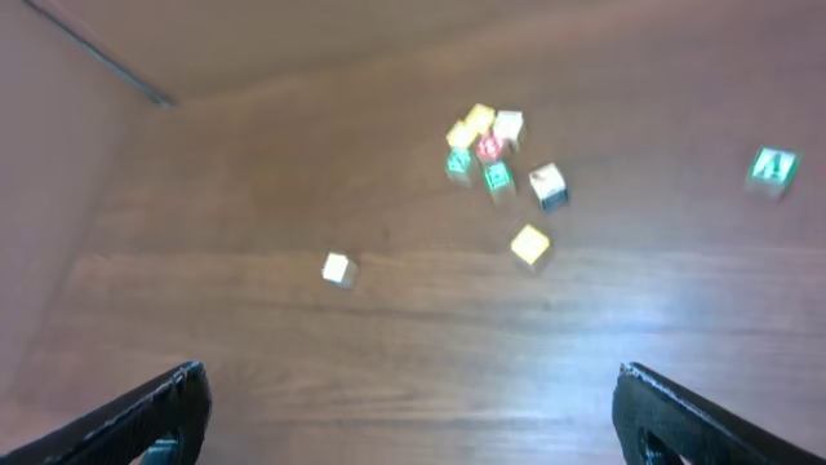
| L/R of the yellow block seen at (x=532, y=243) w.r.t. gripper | Right |
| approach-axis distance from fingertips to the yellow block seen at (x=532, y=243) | 314mm |
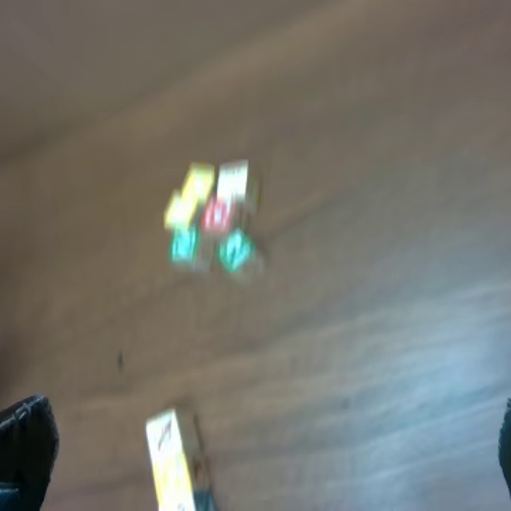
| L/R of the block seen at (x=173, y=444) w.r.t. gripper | Left |
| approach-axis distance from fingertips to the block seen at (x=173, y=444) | 188mm |
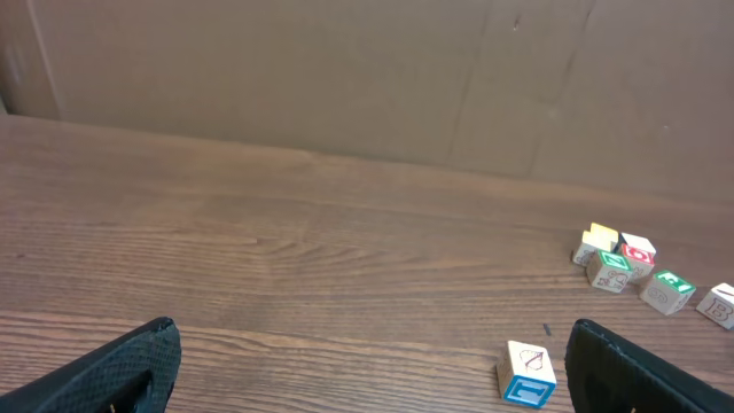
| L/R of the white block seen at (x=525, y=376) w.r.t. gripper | Right |
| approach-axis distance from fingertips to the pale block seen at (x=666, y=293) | 229mm |
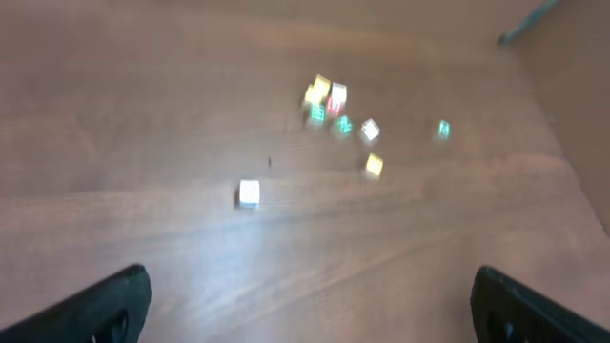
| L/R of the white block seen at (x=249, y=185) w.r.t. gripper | Left |
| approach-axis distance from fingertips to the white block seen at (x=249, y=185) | 357mm |
